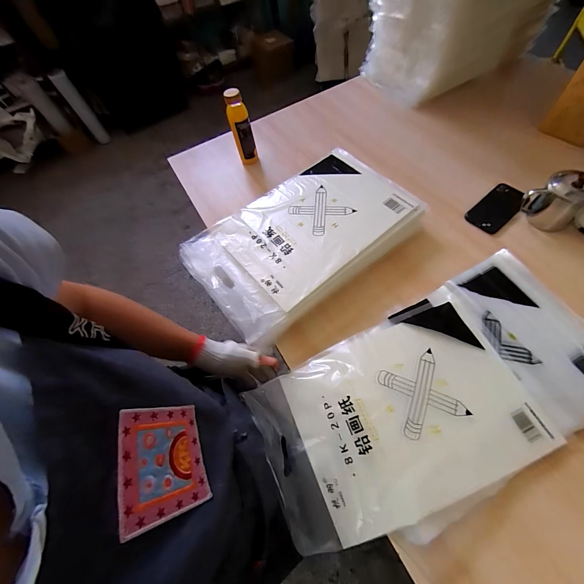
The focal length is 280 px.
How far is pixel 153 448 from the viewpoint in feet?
0.74

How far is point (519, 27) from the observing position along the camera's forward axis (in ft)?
2.24

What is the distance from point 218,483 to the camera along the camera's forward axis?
0.26 metres

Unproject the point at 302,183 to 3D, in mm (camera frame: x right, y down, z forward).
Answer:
(26, -254, 654)

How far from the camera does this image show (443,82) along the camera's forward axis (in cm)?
79.5

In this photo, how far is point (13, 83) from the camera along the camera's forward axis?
5.651ft

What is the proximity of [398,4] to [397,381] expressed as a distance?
93.5cm

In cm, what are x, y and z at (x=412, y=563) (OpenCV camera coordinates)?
(16.4, 36.9, 37.5)

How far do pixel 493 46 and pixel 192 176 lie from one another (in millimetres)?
869

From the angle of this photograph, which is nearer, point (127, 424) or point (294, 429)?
point (127, 424)

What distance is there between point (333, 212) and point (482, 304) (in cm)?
34.2

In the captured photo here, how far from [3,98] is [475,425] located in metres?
2.78

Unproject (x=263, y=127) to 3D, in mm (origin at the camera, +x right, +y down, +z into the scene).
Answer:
(-87, -510, 875)

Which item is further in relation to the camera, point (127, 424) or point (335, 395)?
point (335, 395)

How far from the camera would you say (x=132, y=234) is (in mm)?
1740

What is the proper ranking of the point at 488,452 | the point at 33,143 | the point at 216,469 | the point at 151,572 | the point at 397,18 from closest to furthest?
the point at 151,572
the point at 216,469
the point at 488,452
the point at 397,18
the point at 33,143

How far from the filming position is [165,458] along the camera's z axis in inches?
9.02

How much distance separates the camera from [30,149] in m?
1.95

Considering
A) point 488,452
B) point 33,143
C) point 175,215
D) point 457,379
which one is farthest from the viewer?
point 33,143

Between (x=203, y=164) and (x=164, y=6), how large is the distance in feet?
6.09

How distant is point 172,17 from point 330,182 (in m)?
2.32

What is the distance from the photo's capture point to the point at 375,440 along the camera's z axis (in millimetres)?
422

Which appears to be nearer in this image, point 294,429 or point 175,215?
point 294,429
